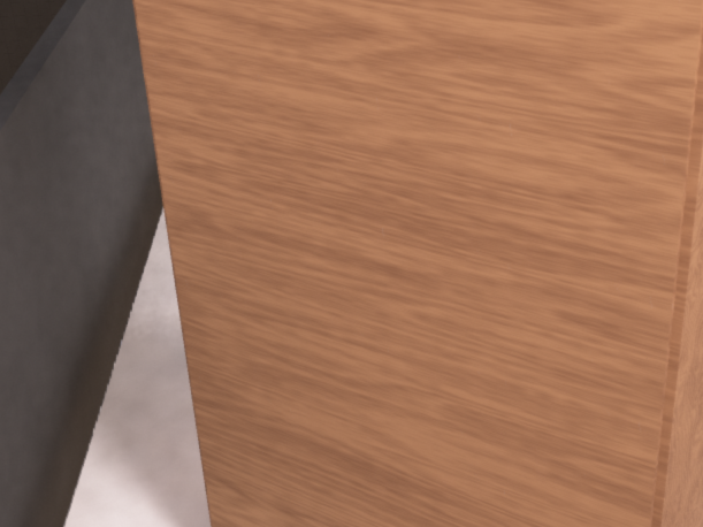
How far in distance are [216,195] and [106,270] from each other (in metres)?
0.548

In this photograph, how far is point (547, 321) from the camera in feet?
1.880

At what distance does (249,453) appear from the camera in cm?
75.6

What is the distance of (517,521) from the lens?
25.51 inches

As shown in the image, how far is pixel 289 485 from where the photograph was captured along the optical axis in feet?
2.452

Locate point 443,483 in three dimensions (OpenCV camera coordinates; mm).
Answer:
(53, 126, 667)

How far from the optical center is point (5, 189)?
87.2cm

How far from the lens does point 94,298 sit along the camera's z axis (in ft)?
3.701

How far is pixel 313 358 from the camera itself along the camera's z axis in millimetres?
680

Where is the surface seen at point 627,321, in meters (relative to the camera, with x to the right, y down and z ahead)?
(0.129, 0.027, 0.547)

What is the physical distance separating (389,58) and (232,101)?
4.22 inches

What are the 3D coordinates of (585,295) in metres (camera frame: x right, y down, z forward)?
(0.111, 0.015, 0.554)

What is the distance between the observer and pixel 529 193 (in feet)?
1.787

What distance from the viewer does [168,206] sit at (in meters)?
0.689

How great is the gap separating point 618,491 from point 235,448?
0.882 feet
